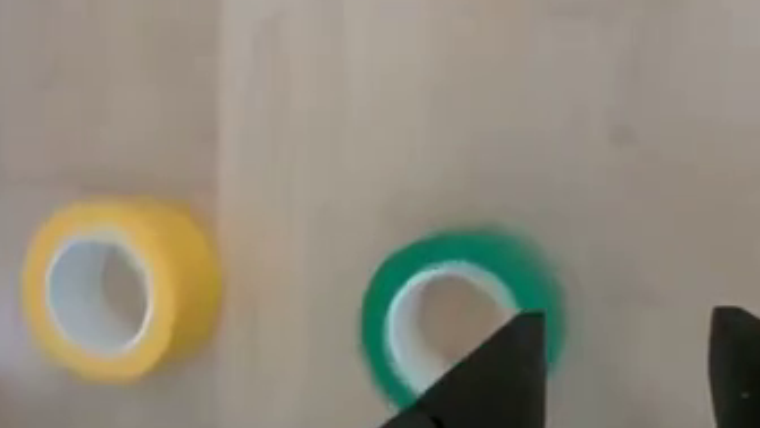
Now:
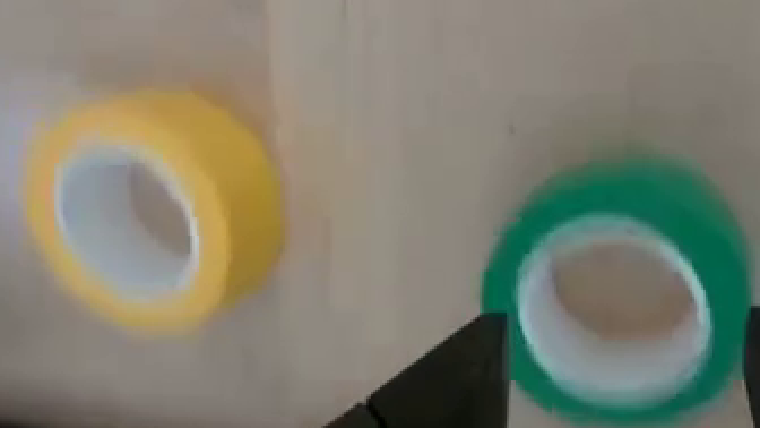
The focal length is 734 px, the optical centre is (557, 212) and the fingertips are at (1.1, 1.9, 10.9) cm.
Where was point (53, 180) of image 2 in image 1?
[47, 263]
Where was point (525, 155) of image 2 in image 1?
[398, 231]
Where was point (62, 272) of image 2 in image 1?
[42, 341]
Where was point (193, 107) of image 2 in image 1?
[159, 208]
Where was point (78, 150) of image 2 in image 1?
[69, 238]
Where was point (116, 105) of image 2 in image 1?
[102, 202]
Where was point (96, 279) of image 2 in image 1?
[68, 343]
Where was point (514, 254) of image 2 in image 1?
[384, 298]
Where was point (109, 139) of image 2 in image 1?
[95, 227]
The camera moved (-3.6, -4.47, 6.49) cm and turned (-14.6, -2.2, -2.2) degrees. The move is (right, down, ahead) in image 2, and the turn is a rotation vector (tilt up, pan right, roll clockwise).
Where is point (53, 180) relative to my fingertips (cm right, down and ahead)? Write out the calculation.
In image 1: (47, 263)
Lens distortion: small
Corrected for the turn = (47, 263) rotated by (14.6, 2.2, 2.2) degrees = (81, 56)
Disparity in y = 56 - 180 = -124 px
Pixels from centre = 56 - 212 = -156 px
Depth = (focal length × move down - pixels from centre × move ahead) / disparity = (734 × (-4.47) - (-156) × 6.49) / (-124) = (-3280.98 - (-1012.44)) / (-124) = -2268.54 / (-124) = 18.3 cm
Right of the camera = (x - centre x) × depth / focal length = (53 - 557) × 18.3 / 734 = -12.6 cm
Down from the camera = (y - centre y) × depth / focal length = (180 - 212) × 18.3 / 734 = -0.8 cm
Offset = (right, down, depth) - fingertips = (-12.6, -0.8, 18.3) - (1.1, 1.9, 10.9) = (-13.7, -2.7, 7.4) cm
Between the fingers? no
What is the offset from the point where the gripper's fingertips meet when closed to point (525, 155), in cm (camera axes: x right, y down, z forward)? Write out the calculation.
In image 1: (398, 231)
Lens distortion: small
Corrected for the turn = (398, 231) rotated by (14.6, 2.2, 2.2) degrees = (427, 36)
Disparity in y = 36 - 155 = -119 px
Pixels from centre = 36 - 212 = -176 px
Depth = (focal length × move down - pixels from centre × move ahead) / disparity = (734 × (-4.47) - (-176) × 6.49) / (-119) = (-3280.98 - (-1142.24)) / (-119) = -2138.74 / (-119) = 18.0 cm
Right of the camera = (x - centre x) × depth / focal length = (525 - 557) × 18.0 / 734 = -0.8 cm
Down from the camera = (y - centre y) × depth / focal length = (155 - 212) × 18.0 / 734 = -1.4 cm
Offset = (right, down, depth) - fingertips = (-0.8, -1.4, 18.0) - (1.1, 1.9, 10.9) = (-1.9, -3.3, 7.1) cm
Between the fingers? no
